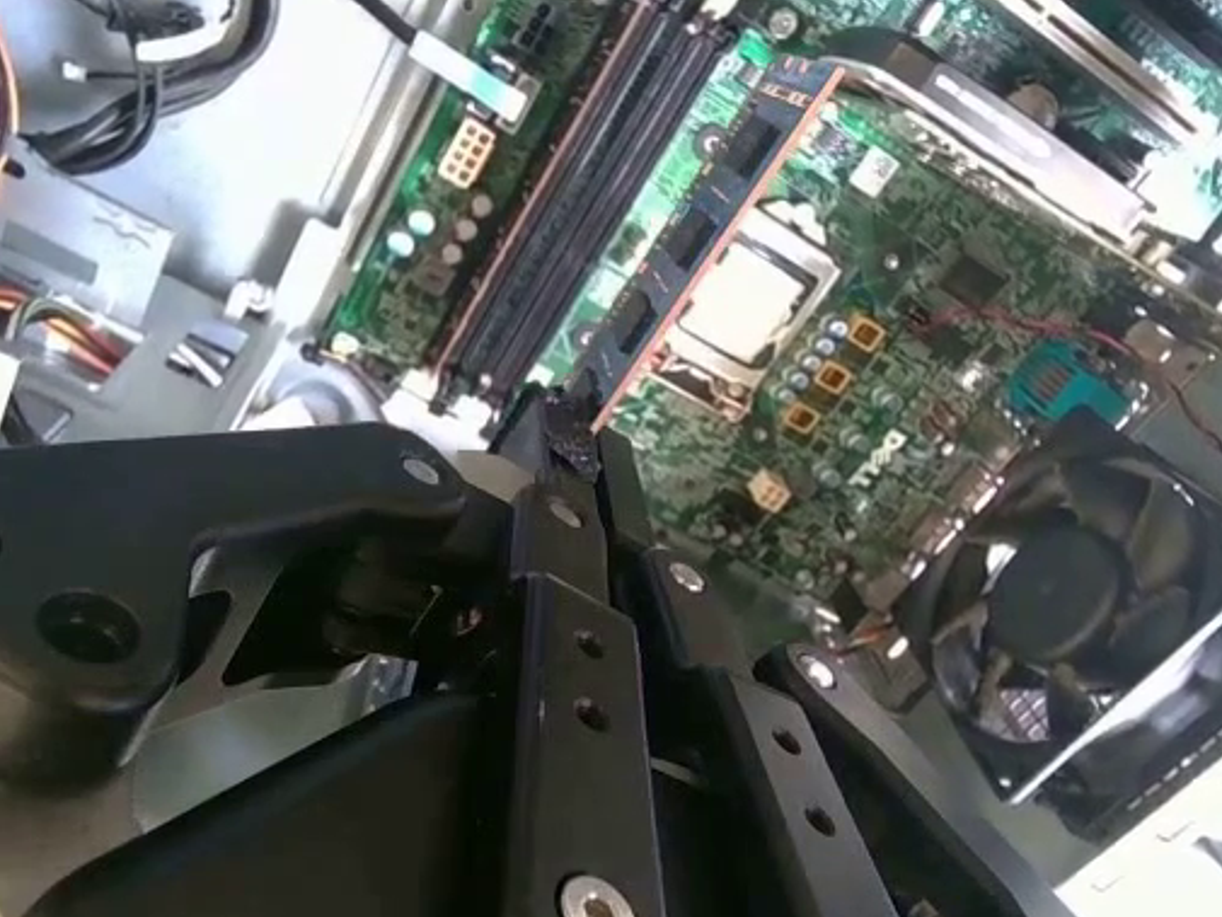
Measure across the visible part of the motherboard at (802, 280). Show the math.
True size ≈ 24.7 cm
Edge pixels: (352, 280), (1184, 280)
Size in pixels = 1184 - 352 = 832 px
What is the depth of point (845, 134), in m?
0.30
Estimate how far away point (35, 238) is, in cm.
26.9
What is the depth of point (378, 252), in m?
0.32
